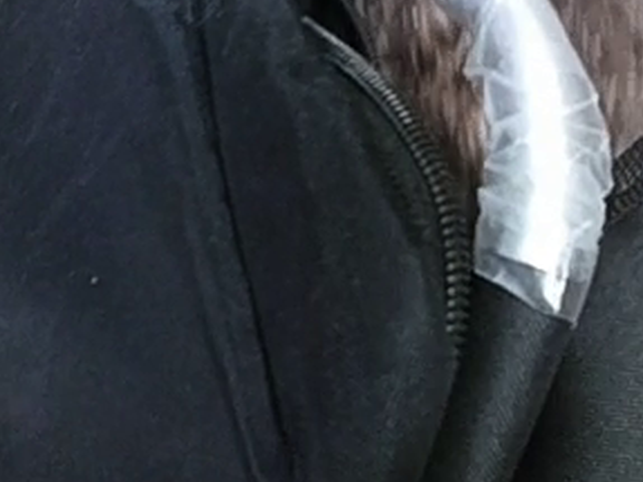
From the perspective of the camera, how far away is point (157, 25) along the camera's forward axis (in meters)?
0.155

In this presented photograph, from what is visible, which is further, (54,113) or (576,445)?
(54,113)

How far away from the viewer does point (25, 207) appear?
16.3 cm

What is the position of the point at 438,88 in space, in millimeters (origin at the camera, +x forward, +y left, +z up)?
(206, -32, 41)

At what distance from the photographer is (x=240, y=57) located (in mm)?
140

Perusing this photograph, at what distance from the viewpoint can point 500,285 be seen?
106 mm

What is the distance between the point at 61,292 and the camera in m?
0.150

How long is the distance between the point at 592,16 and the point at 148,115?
0.403 feet

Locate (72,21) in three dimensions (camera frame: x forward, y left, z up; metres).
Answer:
(0.173, 0.060, 0.052)

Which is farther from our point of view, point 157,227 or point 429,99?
point 429,99

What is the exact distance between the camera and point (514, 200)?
0.107 metres

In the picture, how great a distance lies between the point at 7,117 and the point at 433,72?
11.4 cm

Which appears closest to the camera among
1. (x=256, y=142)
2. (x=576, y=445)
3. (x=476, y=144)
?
(x=576, y=445)

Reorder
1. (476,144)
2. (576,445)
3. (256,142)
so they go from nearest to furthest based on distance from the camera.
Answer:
1. (576,445)
2. (256,142)
3. (476,144)

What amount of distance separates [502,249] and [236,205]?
48mm

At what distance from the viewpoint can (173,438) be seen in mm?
125

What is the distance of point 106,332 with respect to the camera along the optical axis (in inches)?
5.53

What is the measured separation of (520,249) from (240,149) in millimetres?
54

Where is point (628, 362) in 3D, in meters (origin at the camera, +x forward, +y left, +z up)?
(0.111, -0.047, -0.019)

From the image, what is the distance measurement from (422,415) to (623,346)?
1.53 inches

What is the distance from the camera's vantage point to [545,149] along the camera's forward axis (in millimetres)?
108

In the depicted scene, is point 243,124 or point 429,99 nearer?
point 243,124
